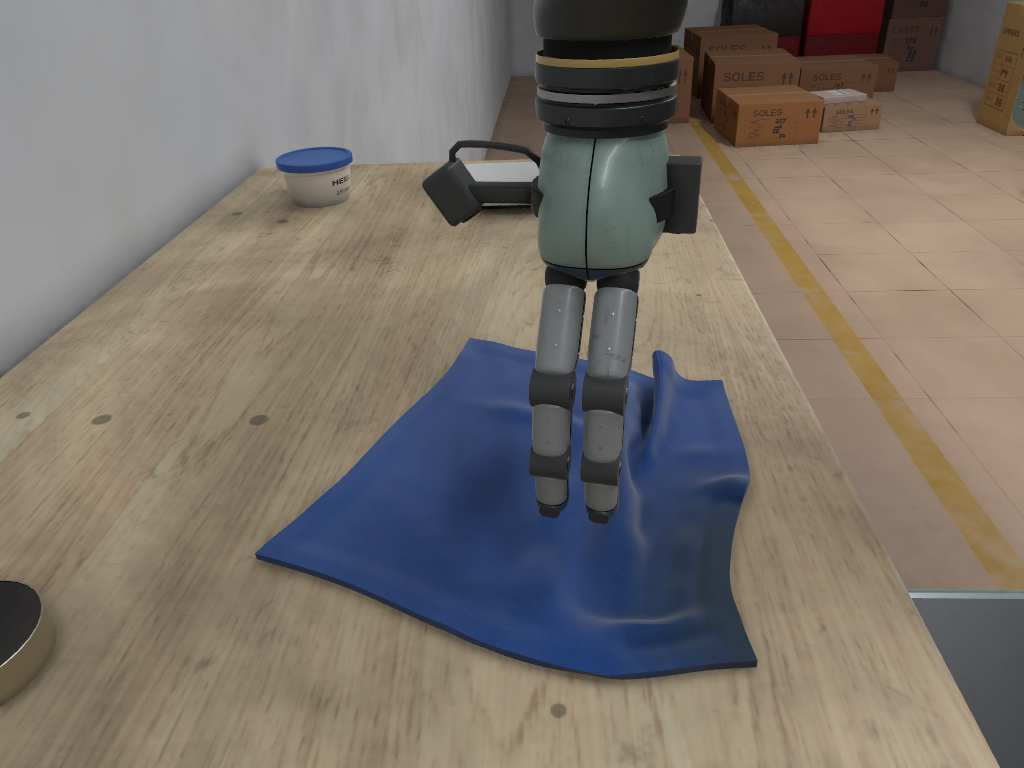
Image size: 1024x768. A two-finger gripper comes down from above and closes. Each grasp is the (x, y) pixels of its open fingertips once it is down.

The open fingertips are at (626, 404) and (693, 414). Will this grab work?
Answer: Yes

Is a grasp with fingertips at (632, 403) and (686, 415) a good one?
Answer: Yes

